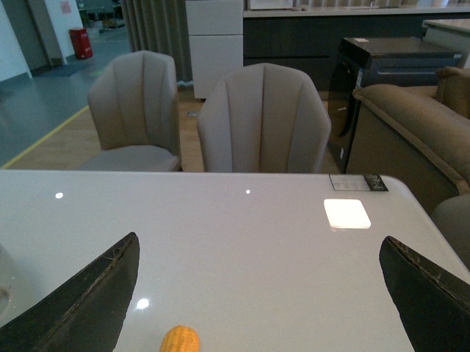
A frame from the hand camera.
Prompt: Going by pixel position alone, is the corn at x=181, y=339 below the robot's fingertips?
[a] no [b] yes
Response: [b]

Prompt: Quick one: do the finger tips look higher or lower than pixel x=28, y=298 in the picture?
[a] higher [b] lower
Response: [a]

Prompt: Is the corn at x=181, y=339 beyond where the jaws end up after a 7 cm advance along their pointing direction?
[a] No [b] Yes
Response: [b]

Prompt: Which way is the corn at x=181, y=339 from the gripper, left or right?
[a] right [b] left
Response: [b]

